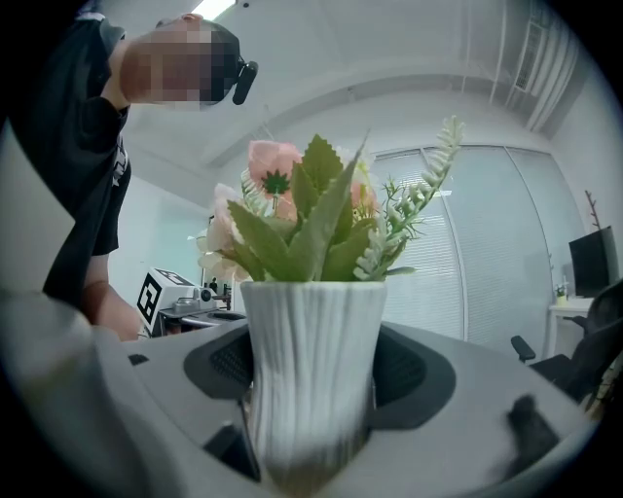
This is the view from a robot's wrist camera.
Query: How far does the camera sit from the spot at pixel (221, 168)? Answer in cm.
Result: 261.2 cm
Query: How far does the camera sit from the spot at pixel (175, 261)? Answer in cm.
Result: 189.3 cm
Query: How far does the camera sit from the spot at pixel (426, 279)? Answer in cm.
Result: 89.5 cm
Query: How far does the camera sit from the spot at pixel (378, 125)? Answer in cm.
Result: 132.4 cm
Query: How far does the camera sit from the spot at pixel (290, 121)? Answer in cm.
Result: 185.0 cm
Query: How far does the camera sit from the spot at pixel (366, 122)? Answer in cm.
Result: 140.2 cm
